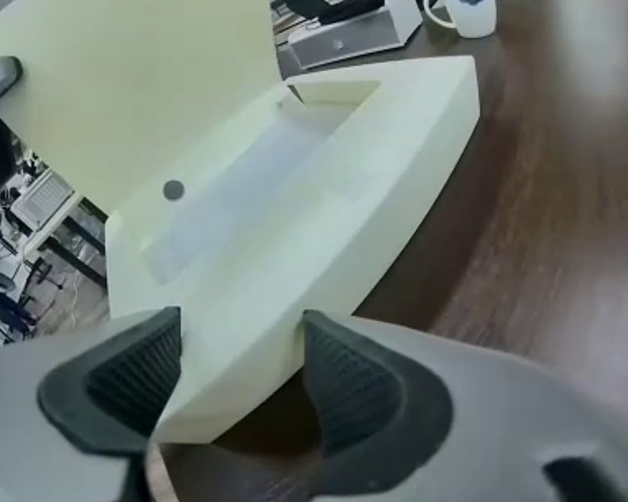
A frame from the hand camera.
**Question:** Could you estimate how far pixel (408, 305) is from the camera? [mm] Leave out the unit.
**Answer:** 145

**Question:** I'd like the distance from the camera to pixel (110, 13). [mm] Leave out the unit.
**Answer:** 95

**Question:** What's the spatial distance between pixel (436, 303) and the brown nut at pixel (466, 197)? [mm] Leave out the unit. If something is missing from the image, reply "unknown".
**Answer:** unknown

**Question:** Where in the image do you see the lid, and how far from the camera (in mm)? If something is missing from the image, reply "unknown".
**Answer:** (140, 55), 136 mm

